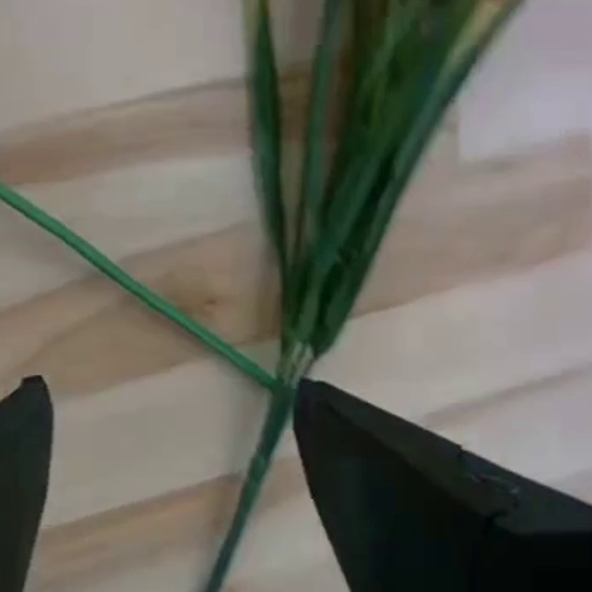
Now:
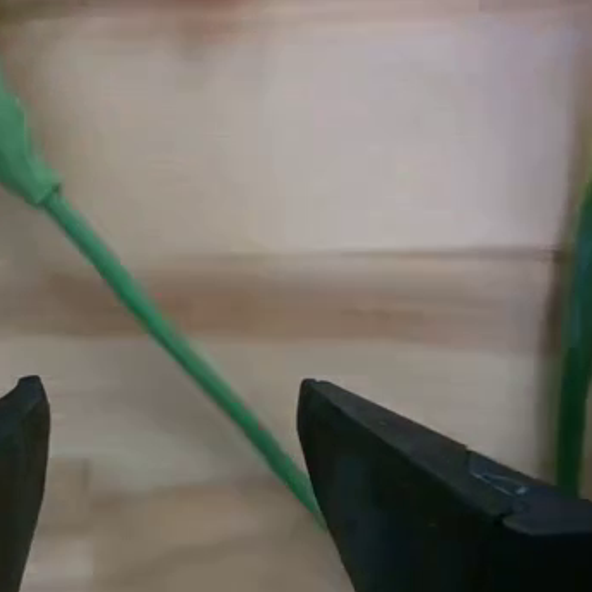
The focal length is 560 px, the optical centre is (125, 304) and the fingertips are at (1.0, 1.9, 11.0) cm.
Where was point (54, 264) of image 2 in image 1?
out of view
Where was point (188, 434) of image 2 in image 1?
[37, 258]
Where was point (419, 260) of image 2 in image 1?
[162, 101]
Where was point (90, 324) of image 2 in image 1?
out of view
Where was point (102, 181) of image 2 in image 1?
out of view
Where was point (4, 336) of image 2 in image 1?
out of view
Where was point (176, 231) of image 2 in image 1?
out of view
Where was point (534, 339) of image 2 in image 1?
[244, 141]
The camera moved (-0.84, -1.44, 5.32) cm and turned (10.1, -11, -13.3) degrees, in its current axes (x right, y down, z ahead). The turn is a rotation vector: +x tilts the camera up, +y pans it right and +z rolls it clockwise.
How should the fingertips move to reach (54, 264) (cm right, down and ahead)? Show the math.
In image 1: out of view, so can't triangulate
Depth ≈ 12.3 cm
Right of the camera = (x - centre x) · depth / focal length = (54 - 125) · 12.3 / 560 = -1.6 cm
Down from the camera = (y - centre y) · depth / focal length = (264 - 304) · 12.3 / 560 = -0.9 cm
Offset = (right, down, depth) - fingertips = (-1.6, -0.9, 12.3) - (1.0, 1.9, 11.0) = (-2.6, -2.8, 1.3) cm
Would closing now pinch that exact spot? no
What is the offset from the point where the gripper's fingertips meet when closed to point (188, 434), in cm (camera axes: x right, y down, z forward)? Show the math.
In image 1: (37, 258)
Lens distortion: small
With the camera's turn undone = (37, 258) rotated by (-10.1, 11, 13.3) degrees = (146, 350)
Disparity in y = 350 - 434 = -84 px
Pixels from centre = 350 - 304 = 46 px
Depth = (focal length · move down - pixels from centre · move ahead) / disparity = (560 · (-1.44) - 46 · 5.32) / (-84) = (-806.4 - 244.72) / (-84) = -1051.12 / (-84) = 12.5 cm
Right of the camera = (x - centre x) · depth / focal length = (188 - 125) · 12.5 / 560 = 1.4 cm
Down from the camera = (y - centre y) · depth / focal length = (434 - 304) · 12.5 / 560 = 2.9 cm
Offset = (right, down, depth) - fingertips = (1.4, 2.9, 12.5) - (1.0, 1.9, 11.0) = (0.4, 1.0, 1.5) cm
Would closing now pinch that exact spot? maybe
